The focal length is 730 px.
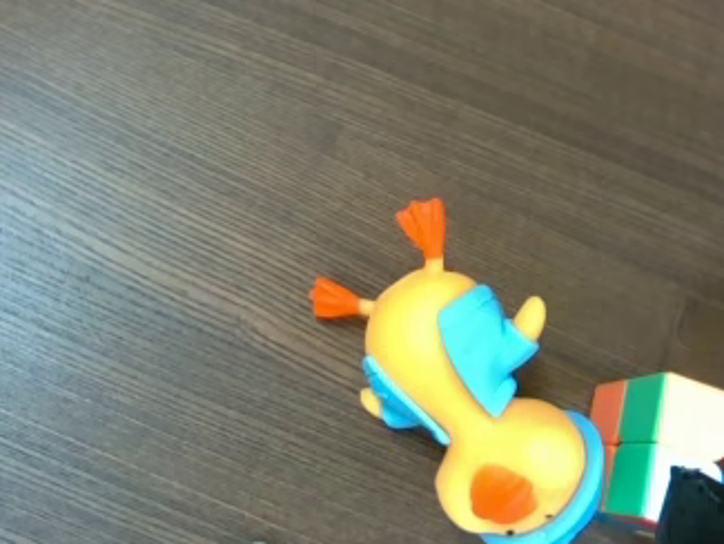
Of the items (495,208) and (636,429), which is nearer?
(636,429)

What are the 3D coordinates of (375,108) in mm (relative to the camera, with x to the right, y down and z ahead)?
(5, -71, 314)

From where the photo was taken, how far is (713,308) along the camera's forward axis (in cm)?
31.8

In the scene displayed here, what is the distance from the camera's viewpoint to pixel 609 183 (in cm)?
32.5

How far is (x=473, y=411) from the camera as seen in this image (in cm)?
24.2

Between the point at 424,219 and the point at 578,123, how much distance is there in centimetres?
11.7

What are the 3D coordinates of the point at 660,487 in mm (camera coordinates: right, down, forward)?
(96, 69, 240)

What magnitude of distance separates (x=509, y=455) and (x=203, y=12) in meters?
0.221

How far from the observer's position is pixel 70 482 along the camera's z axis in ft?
0.831

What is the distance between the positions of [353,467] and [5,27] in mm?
230

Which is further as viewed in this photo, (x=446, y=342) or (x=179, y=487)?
(x=179, y=487)

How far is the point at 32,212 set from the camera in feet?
0.900

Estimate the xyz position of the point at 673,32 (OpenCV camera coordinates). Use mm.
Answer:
(150, -116, 354)

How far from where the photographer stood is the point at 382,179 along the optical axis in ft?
1.002

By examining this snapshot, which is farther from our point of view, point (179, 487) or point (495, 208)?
point (495, 208)

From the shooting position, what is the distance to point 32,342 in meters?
0.262

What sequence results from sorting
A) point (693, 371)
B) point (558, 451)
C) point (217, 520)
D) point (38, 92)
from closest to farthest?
1. point (558, 451)
2. point (217, 520)
3. point (38, 92)
4. point (693, 371)

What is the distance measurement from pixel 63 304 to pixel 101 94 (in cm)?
8.9

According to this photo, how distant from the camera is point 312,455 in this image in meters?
0.271

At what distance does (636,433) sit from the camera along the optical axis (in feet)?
0.838

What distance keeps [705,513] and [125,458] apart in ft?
0.707

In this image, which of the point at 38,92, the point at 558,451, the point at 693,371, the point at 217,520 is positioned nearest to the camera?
the point at 558,451

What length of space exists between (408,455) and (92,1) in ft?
0.759
